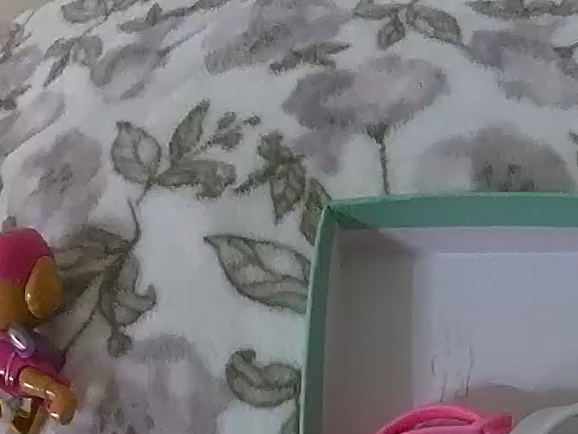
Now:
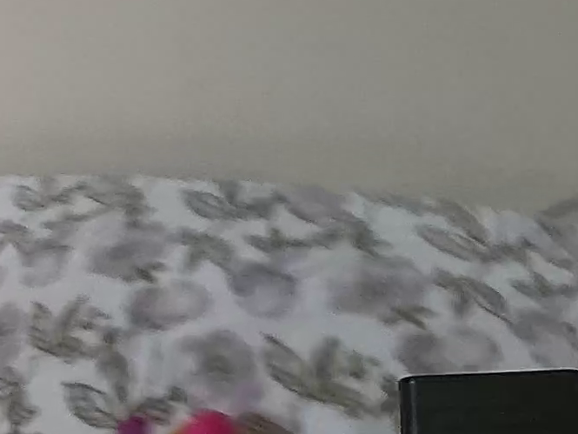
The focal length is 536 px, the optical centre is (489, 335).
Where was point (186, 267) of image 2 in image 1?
[49, 79]
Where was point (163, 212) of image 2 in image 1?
[38, 34]
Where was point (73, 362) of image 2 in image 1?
out of view
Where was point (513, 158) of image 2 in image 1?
out of view
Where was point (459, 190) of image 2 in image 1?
out of view
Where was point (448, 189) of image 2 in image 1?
out of view
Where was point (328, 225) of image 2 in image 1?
out of view
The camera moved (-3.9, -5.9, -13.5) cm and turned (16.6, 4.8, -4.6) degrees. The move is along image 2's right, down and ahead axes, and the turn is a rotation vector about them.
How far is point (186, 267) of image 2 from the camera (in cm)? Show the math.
In image 1: (49, 79)
Lens distortion: too large to triangulate
Estimated depth ≈ 35.9 cm
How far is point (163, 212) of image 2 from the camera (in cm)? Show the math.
In image 1: (38, 34)
Lens distortion: too large to triangulate
Estimated depth ≈ 38.5 cm
